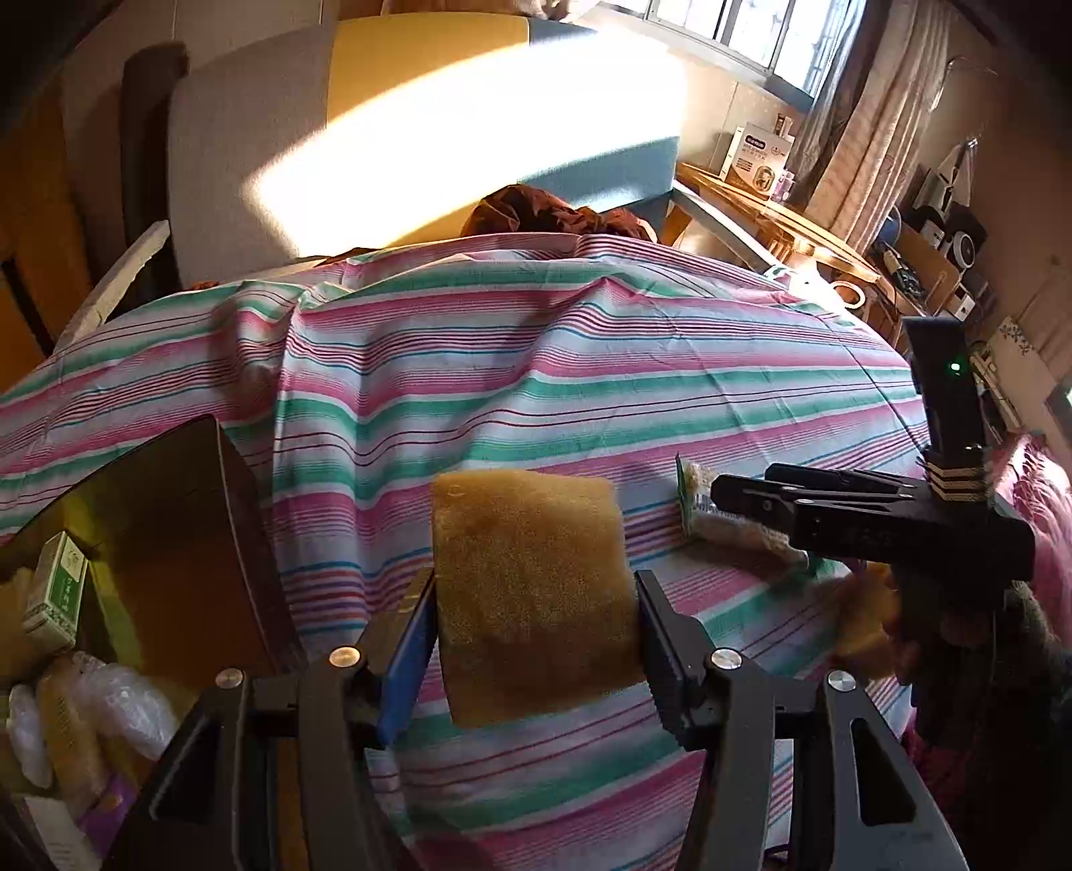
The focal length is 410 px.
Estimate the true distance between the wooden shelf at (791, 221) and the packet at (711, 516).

Roughly 108.4 cm

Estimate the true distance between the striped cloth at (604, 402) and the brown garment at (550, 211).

Roughly 39.3 cm

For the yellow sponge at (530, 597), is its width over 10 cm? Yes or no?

No

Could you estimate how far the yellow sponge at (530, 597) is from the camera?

Roughly 10.3 cm

